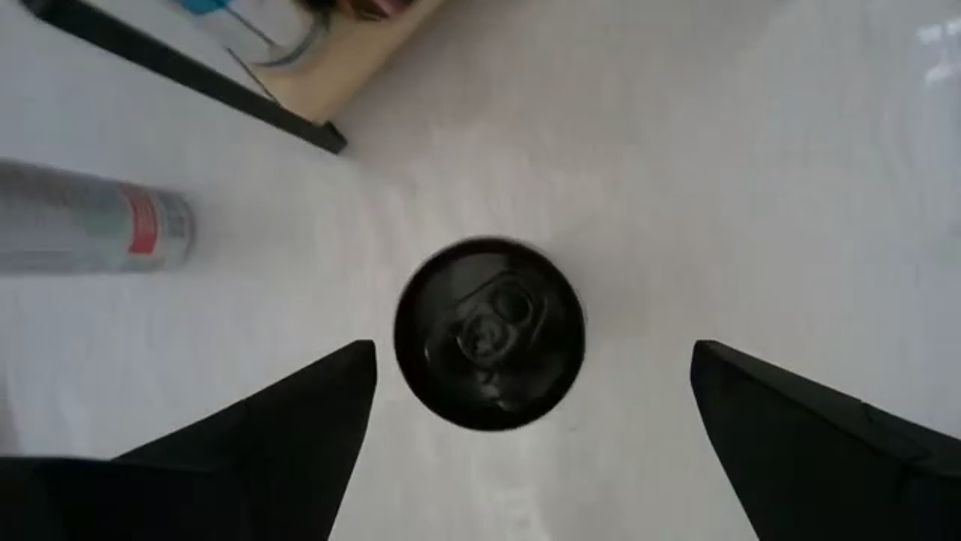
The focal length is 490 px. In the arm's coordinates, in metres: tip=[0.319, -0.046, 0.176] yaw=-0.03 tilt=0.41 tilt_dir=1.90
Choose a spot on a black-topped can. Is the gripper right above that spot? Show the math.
Black-topped can: at (488, 332)
Where the gripper would land: (534, 349)
Gap right in the image ≈ -0.012 m
Gap up in the image ≈ 0.004 m
Image right, in the arm's axes = (cos(yaw), sin(yaw)) = (cos(-0.03), sin(-0.03)) = (1.000, -0.030)
Image up, in the arm's axes = (-sin(yaw), cos(yaw)) = (0.030, 1.000)
Move = gap right * image right + gap up * image up = -0.012 * (1.000, -0.030) + 0.004 * (0.030, 1.000) = (-0.012, 0.004) m
Target = tip + move = (0.319, -0.046) + (-0.012, 0.004) = (0.307, -0.042) m
Length of the move = sqrt((-0.012)^2 + 0.004^2) = 0.013 m
Lined up (within 0.02 m)? 0.013 < 0.02, so yes
